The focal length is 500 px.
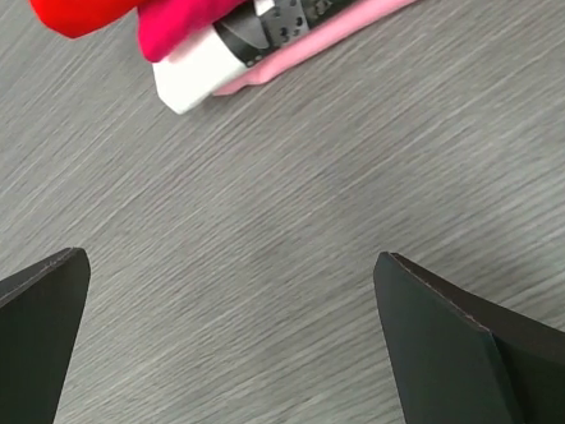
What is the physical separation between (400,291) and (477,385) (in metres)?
0.042

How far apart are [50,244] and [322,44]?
0.664 feet

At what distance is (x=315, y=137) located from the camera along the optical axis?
22.1 centimetres

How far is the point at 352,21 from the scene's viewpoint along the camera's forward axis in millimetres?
209

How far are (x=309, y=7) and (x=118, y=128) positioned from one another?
14.2 centimetres

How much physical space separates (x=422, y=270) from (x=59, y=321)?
0.305 ft

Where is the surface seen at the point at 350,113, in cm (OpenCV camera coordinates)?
(2.8, -4.2, 21.5)

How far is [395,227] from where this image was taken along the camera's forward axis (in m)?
0.198

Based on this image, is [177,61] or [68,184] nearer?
[177,61]

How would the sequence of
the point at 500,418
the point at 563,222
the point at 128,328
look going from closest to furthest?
the point at 500,418 → the point at 563,222 → the point at 128,328

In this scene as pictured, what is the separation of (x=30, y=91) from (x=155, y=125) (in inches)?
5.17

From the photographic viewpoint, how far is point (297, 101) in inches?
8.98

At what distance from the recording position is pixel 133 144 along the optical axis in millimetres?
275

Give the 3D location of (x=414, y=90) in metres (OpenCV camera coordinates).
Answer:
(0.052, -0.048, 0.203)

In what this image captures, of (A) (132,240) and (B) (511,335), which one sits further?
(A) (132,240)

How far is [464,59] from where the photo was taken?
7.69 inches

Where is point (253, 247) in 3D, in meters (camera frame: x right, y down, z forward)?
(-0.013, 0.016, 0.227)

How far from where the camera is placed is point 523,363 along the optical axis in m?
0.076

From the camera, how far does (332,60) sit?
22.2 centimetres

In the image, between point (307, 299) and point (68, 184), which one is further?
point (68, 184)

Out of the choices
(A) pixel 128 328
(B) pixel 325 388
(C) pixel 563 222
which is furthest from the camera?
(A) pixel 128 328

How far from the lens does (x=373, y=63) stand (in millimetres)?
213

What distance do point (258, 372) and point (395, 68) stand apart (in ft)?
0.459
